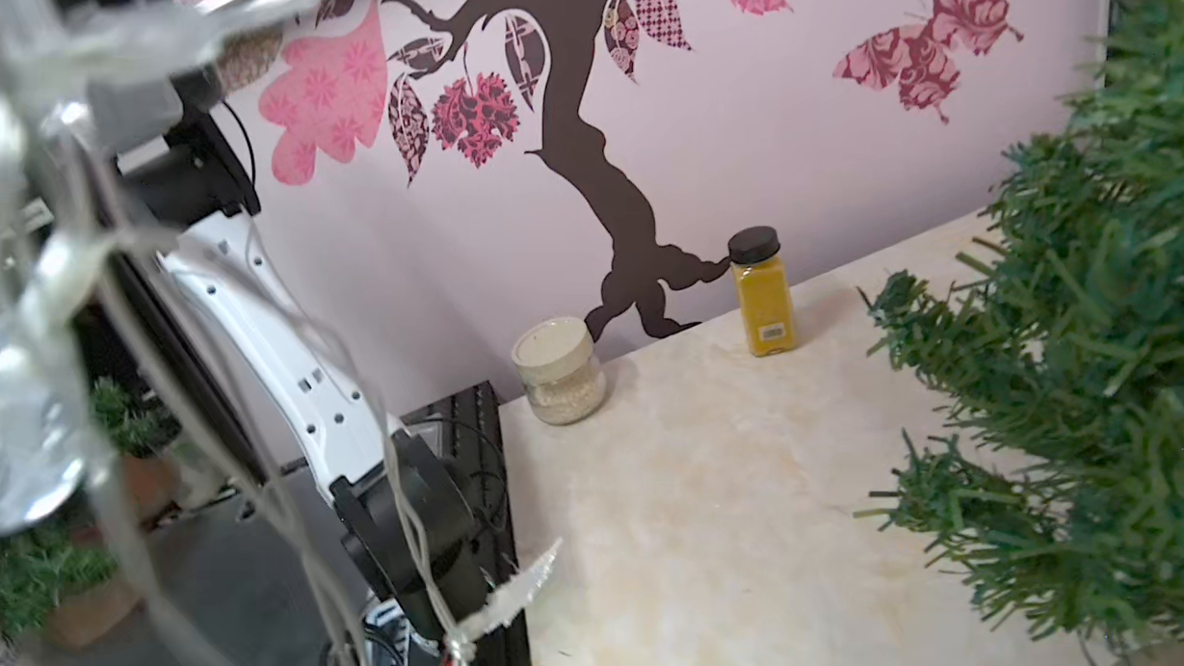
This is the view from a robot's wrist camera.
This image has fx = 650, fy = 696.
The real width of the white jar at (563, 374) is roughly 7.3 cm.
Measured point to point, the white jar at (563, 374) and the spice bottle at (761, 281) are 19.5 cm apart.
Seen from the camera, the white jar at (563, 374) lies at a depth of 62.1 cm.
